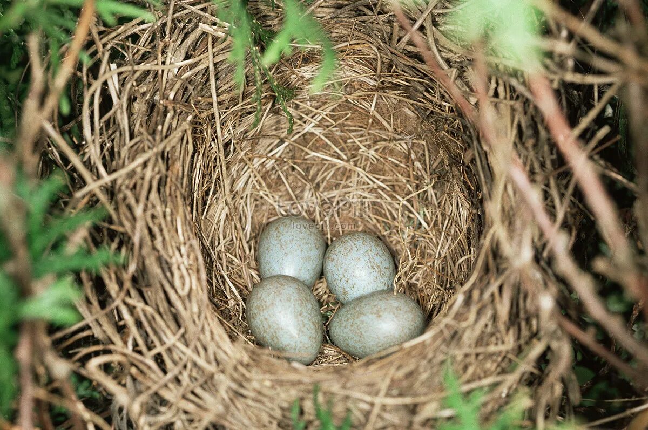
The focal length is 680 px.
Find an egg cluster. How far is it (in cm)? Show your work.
Position in the image: (344, 279)
Endpoints: (260, 271), (424, 323)
Apparent span = √((424 − 260)² + (323 − 271)²) = 172 px
True span ≈ 5.1 cm
Distance = focal length × true span / apparent span = 680 × 5.1 / 172 = 20.2 cm
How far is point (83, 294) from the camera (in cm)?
16.3
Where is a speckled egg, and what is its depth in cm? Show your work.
Position in the image: (376, 323)
Endpoints: (328, 333), (422, 312)
Apparent span = √((422 − 328)² + (333 − 312)²) = 96 px
True span ≈ 2.7 cm
Distance = focal length × true span / apparent span = 680 × 2.7 / 96 = 19.1 cm
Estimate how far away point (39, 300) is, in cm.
11.4
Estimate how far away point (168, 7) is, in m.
0.181
